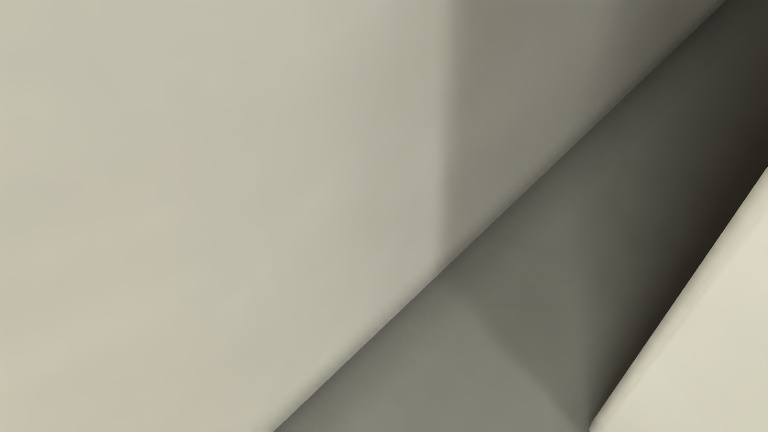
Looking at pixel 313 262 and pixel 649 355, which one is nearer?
pixel 649 355

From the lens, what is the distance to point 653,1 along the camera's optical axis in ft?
1.90

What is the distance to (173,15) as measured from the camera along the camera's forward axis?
220 mm

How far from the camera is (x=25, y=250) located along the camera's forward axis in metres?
0.23

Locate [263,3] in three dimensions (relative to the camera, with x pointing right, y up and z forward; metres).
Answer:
(-0.045, 0.080, 0.246)

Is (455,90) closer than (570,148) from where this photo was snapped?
Yes

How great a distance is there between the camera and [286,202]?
33.4 centimetres

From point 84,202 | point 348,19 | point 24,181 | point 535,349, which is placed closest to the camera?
point 24,181

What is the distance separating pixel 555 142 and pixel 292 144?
1.170 feet

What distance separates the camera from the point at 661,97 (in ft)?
2.24

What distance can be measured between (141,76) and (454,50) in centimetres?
19.7

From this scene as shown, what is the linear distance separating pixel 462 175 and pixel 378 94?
161 mm

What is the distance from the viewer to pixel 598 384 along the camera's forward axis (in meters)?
0.51

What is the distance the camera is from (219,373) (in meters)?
0.39

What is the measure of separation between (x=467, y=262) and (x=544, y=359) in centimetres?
10.7

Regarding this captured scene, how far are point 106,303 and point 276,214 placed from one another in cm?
9.2

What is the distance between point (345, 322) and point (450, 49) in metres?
0.22

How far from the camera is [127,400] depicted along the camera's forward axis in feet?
1.08

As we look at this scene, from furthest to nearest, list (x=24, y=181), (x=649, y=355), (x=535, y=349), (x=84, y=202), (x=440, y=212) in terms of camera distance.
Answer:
(x=535, y=349) → (x=440, y=212) → (x=649, y=355) → (x=84, y=202) → (x=24, y=181)

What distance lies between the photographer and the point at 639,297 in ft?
1.81

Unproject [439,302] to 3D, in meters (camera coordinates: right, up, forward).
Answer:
(0.047, -0.074, 0.556)

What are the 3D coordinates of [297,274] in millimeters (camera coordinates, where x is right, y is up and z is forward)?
(-51, -35, 385)

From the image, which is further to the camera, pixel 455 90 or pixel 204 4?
pixel 455 90
